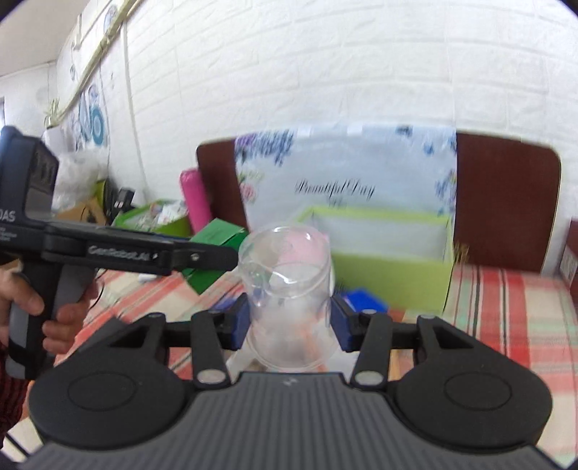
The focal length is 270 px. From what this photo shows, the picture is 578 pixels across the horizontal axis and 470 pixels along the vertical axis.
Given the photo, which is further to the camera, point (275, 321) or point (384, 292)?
point (384, 292)

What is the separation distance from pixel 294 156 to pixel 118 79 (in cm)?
91.7

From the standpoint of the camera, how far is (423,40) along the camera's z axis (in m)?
0.334

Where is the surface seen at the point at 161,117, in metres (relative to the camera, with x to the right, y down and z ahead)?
(-0.422, -0.383, 0.755)

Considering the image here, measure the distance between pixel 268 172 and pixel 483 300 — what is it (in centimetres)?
49.9

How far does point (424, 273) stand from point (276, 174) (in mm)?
381

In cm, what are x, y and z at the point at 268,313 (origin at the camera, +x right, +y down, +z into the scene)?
(-1.0, 3.7, 12.1)

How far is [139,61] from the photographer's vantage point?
711 mm

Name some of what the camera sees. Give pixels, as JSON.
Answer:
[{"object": "clear plastic cup", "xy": [287, 286]}, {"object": "green box", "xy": [217, 232]}]

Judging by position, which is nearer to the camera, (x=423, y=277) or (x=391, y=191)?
(x=423, y=277)

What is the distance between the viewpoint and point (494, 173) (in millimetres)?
348

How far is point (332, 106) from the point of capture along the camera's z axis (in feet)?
1.576

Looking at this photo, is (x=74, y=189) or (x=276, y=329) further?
(x=74, y=189)

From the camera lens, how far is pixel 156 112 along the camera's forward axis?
762 millimetres

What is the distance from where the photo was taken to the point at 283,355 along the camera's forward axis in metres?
0.121

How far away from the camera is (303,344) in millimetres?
121

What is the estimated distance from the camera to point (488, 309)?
1.022ft
